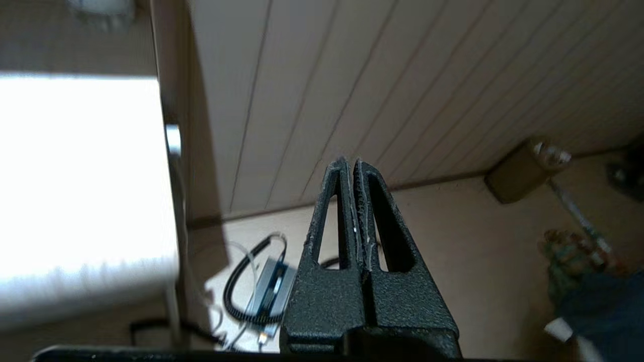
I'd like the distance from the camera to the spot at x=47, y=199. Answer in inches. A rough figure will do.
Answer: 10
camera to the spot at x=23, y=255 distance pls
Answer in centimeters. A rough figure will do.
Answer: 23
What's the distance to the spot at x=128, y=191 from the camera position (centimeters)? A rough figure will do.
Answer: 28
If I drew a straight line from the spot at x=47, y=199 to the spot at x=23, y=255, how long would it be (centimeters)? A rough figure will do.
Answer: 5
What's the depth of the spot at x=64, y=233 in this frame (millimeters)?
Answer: 247
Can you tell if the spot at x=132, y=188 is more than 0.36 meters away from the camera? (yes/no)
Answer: No.
